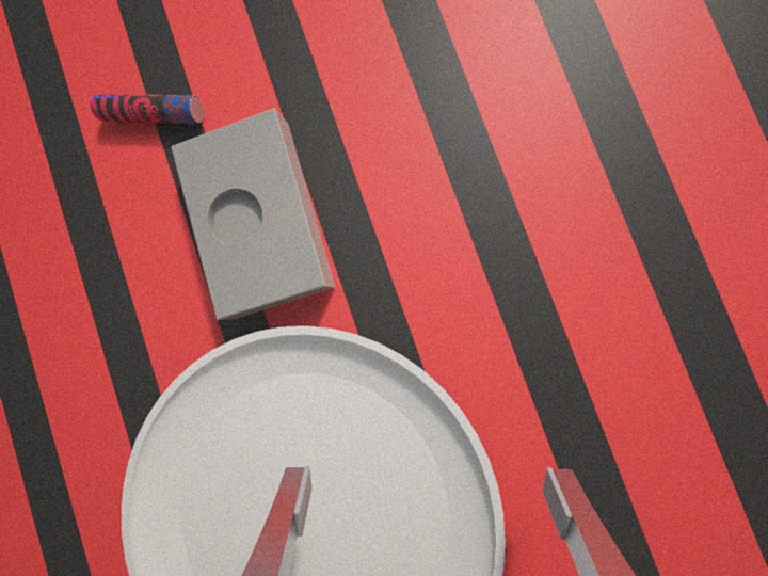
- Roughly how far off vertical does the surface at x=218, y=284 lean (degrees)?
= 90
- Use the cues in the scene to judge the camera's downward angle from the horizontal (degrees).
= 82
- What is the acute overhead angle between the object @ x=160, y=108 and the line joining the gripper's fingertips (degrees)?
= 5
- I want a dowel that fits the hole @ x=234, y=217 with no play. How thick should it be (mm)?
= 22
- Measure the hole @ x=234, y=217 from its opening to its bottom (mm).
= 5
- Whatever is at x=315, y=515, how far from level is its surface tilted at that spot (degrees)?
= 0
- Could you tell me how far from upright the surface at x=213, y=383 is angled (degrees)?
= 70
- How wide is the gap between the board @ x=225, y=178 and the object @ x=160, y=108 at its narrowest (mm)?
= 11
